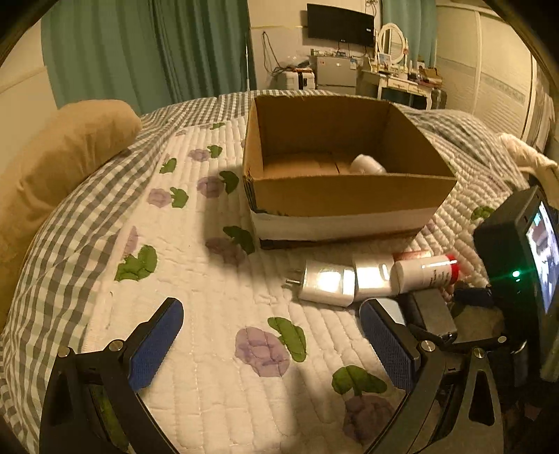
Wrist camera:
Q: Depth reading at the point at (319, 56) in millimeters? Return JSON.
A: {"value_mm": 1330}
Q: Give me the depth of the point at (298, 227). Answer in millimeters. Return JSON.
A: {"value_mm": 203}
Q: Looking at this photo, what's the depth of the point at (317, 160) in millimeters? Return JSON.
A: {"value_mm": 329}
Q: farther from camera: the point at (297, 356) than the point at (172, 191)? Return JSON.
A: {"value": false}
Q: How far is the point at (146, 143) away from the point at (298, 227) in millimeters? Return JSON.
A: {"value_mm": 301}
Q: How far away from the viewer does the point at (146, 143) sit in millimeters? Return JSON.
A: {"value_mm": 299}
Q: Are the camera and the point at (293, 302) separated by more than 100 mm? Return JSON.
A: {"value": true}
